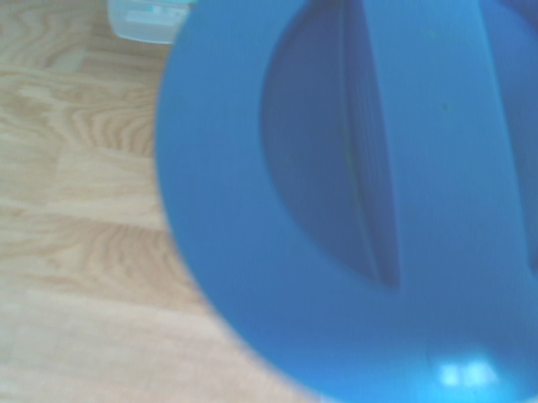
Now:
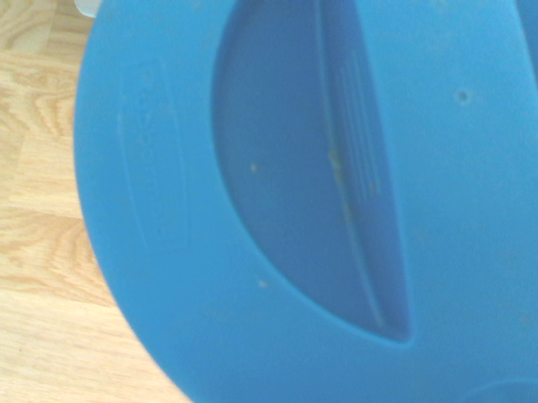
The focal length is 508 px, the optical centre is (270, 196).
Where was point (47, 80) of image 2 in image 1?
[82, 95]
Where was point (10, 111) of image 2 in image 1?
[49, 124]
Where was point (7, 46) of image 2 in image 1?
[46, 65]
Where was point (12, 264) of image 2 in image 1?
[48, 266]
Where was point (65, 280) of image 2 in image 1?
[98, 281]
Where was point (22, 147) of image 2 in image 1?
[59, 157]
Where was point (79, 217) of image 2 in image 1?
[111, 223]
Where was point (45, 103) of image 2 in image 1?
[81, 117]
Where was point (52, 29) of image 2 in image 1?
[87, 49]
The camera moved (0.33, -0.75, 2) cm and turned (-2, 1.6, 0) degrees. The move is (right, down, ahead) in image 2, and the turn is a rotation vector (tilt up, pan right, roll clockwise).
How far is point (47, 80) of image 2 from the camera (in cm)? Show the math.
Same point in image 1: (82, 95)
Lens distortion: small
With the camera's turn undone = (82, 95) rotated by (2, -1.6, 0) degrees = (64, 75)
Parallax in x = 64 - 47 = 17 px
Pixels from centre = 64 - 270 = -206 px
Depth = (focal length · move right - pixels from centre · move ahead) / parallax = (508 · 0.33 - (-206) · 2) / 17 = (167.64 - (-412)) / 17 = 579.64 / 17 = 34.1 cm
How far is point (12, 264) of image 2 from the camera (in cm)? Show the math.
Same point in image 1: (48, 266)
Lens distortion: small
With the camera's turn undone = (48, 266) rotated by (2, -1.6, 0) degrees = (32, 249)
Parallax in x = 32 - 12 = 20 px
Pixels from centre = 32 - 270 = -238 px
Depth = (focal length · move right - pixels from centre · move ahead) / parallax = (508 · 0.33 - (-238) · 2) / 20 = (167.64 - (-476)) / 20 = 643.64 / 20 = 32.2 cm
